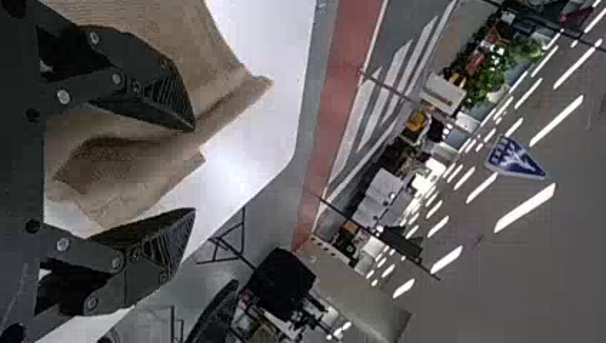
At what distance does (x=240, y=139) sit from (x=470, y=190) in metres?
9.05

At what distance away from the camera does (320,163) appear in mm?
4470

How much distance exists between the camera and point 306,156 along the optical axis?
3825 millimetres

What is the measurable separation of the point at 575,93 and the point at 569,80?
3.699ft

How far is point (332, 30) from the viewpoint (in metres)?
2.48

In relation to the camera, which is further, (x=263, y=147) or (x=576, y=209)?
(x=576, y=209)

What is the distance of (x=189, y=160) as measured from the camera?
39.8cm

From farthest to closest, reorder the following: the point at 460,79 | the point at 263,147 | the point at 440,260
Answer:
the point at 460,79 → the point at 440,260 → the point at 263,147

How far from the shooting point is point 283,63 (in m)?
0.48

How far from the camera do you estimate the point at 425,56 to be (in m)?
5.83

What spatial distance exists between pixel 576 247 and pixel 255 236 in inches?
138.77

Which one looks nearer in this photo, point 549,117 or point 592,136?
point 592,136

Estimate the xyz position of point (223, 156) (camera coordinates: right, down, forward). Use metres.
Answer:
(-0.130, -0.022, 0.506)

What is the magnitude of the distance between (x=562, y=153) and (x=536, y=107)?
3.53 meters

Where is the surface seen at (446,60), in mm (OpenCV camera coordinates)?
(3908, -2987, 8382)

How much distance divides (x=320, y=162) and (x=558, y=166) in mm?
3527

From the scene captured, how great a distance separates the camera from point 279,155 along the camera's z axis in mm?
680

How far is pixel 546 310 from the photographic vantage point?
9.844ft

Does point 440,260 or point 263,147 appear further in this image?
point 440,260

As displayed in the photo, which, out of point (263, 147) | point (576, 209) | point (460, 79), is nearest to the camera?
point (263, 147)

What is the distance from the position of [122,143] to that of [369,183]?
8.95 meters

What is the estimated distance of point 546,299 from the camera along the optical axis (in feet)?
10.16

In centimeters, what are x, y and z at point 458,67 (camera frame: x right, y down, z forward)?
(483.3, -319.8, 959.5)
